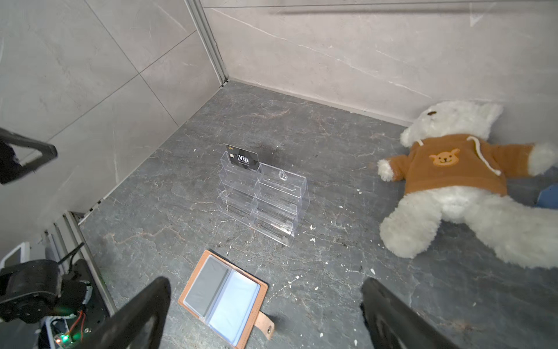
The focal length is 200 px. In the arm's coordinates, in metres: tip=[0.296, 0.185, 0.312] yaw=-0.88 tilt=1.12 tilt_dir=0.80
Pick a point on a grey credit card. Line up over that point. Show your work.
Grey credit card: at (208, 282)
Going straight down, the gripper lands at: (304, 316)
Error right in the image ≈ -0.186 m
Error up in the image ≈ 0.056 m
Image right, in the arm's axes = (cos(yaw), sin(yaw)) = (cos(-0.88), sin(-0.88)) = (0.637, -0.771)
Image up, in the arm's axes = (-sin(yaw), cos(yaw)) = (0.771, 0.637)
Move = error right × image right + error up × image up = -0.186 × (0.637, -0.771) + 0.056 × (0.771, 0.637) = (-0.075, 0.179) m
Target = tip + move = (0.296, 0.185) + (-0.075, 0.179) = (0.221, 0.364) m
Distance to move = √((-0.075)² + 0.179²) = 0.194 m
Lined up to begin with (within 0.02 m)? 0.194 ≥ 0.02, so no
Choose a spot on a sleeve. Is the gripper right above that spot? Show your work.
Sleeve: at (398, 161)
Going straight down, the gripper lands at: (304, 316)
Error right in the image ≈ 0.217 m
Error up in the image ≈ 0.232 m
Image right, in the arm's axes = (cos(yaw), sin(yaw)) = (cos(-0.88), sin(-0.88)) = (0.637, -0.771)
Image up, in the arm's axes = (-sin(yaw), cos(yaw)) = (0.771, 0.637)
Move = error right × image right + error up × image up = 0.217 × (0.637, -0.771) + 0.232 × (0.771, 0.637) = (0.317, -0.020) m
Target = tip + move = (0.296, 0.185) + (0.317, -0.020) = (0.613, 0.165) m
Distance to move = √(0.317² + (-0.020)²) = 0.318 m
Lined up (within 0.02 m)? 0.318 ≥ 0.02, so no
